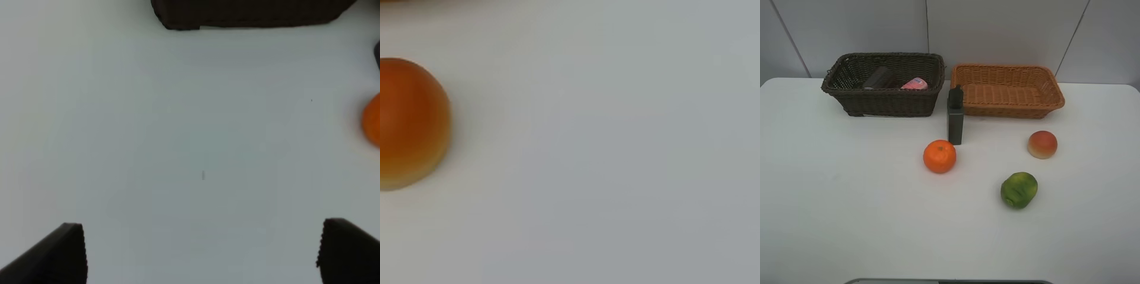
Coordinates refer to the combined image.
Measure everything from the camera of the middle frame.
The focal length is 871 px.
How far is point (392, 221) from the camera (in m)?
0.44
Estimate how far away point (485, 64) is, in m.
0.50
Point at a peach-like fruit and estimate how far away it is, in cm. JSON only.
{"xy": [384, 122], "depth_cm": 42.2}
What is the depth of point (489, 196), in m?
0.44
